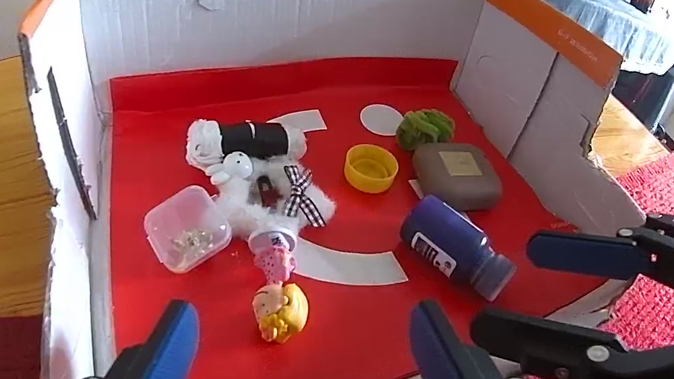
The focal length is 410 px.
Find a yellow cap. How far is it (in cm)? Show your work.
Pixel: (371, 169)
Edge pixels: (344, 160), (396, 177)
Apparent span = √((396 − 344)² + (177 − 160)²) = 55 px
True span ≈ 3.2 cm
Distance from the camera = focal length × true span ÷ apparent span = 410 × 3.2 ÷ 55 = 23.9 cm
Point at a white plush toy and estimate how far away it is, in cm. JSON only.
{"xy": [265, 182], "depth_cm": 21.1}
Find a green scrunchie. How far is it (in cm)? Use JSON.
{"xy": [425, 128], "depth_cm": 24.3}
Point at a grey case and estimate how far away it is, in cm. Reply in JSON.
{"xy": [458, 175], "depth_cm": 22.3}
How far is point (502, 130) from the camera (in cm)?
27.5
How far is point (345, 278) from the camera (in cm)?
18.9
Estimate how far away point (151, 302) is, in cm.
16.6
